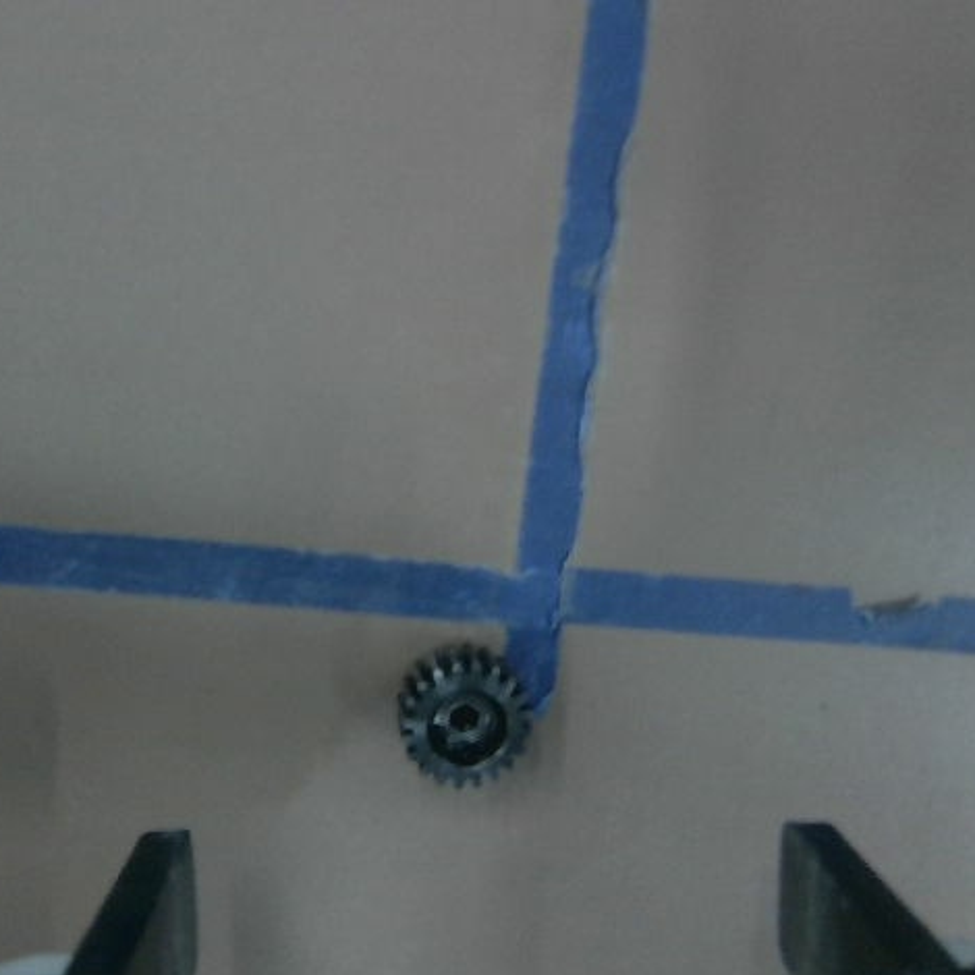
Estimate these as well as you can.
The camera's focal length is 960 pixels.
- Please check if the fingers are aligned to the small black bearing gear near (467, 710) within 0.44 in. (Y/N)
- N
